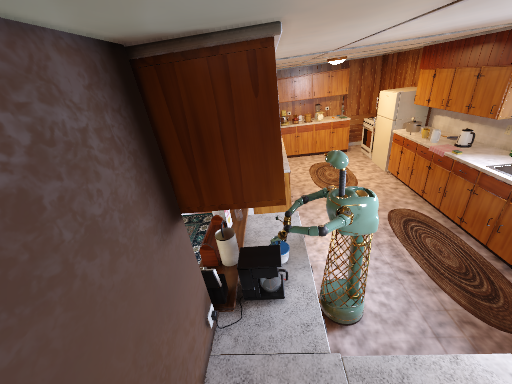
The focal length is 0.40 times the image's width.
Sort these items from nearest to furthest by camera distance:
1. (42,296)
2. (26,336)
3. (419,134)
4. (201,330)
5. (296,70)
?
1. (26,336)
2. (42,296)
3. (201,330)
4. (419,134)
5. (296,70)

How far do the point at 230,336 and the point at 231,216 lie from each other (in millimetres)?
1090

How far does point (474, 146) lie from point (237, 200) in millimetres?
3686

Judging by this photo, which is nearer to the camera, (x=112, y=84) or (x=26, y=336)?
(x=26, y=336)

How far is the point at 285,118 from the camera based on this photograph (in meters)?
5.63

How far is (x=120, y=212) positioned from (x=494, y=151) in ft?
13.14

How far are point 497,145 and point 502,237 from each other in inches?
52.11

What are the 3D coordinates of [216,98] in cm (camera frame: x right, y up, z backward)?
(-13.4, 31.8, -74.1)

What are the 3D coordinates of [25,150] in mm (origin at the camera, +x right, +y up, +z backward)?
(-393, 71, -371)

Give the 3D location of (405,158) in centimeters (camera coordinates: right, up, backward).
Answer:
(260.8, 58.4, -379.9)

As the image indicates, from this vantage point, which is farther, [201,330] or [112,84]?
[201,330]

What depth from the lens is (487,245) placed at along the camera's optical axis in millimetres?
2446

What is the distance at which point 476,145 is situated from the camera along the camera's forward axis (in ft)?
9.70

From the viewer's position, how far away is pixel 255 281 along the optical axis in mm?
1234

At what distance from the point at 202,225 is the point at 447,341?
3202 mm

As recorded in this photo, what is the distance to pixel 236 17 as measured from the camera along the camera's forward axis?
0.54m

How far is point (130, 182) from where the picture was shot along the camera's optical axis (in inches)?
24.78

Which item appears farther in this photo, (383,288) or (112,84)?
(383,288)

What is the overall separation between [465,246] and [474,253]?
0.12 m

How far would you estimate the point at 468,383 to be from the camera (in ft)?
2.86

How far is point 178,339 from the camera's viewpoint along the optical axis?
81.7 cm

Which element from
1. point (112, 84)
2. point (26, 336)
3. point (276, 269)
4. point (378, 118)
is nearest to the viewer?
point (26, 336)

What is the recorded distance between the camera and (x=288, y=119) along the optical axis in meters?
6.13
